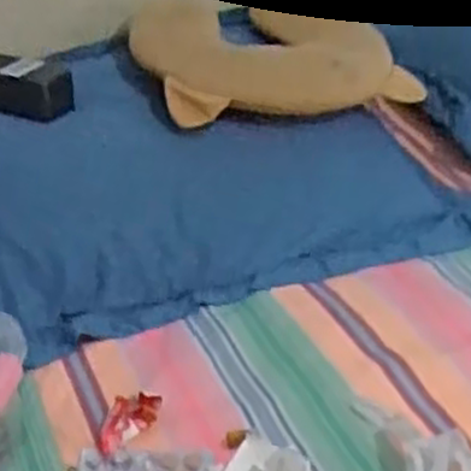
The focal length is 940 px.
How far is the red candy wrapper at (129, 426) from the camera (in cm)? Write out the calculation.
Edge pixels: (97, 442), (162, 397)
Physical size: about 6.6 cm
Size in pixels = sqrt((162 - 97)^2 + (442 - 397)^2) = 79 px
Distance = focal length * physical size / size in pixels = 940 * 6.6 / 79 = 78.5 cm
